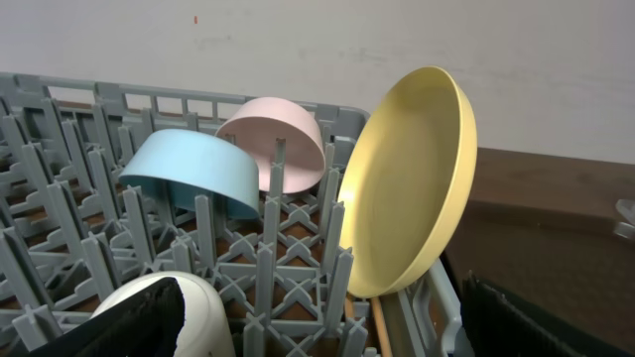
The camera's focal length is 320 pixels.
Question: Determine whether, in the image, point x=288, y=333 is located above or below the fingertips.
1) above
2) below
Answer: 2

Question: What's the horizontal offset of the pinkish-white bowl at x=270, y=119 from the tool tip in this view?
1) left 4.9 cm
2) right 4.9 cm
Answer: 1

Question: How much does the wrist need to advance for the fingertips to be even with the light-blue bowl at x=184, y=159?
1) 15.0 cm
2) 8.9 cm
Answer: 1

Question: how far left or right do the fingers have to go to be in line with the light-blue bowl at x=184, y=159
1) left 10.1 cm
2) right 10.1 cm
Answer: 1

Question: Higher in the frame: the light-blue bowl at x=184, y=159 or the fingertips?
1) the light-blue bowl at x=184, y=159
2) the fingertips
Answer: 1

